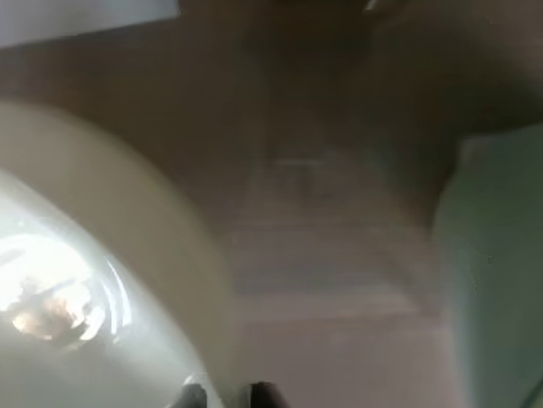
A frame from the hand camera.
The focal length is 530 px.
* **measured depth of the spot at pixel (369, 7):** 5.6 in.
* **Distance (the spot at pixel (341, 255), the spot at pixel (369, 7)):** 3.0 in.
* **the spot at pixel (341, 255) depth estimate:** 6.9 in.
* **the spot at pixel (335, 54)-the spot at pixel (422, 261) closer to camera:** The spot at pixel (335, 54).
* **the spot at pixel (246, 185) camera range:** 6.5 in.
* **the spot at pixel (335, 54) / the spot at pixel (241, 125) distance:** 1.3 in.
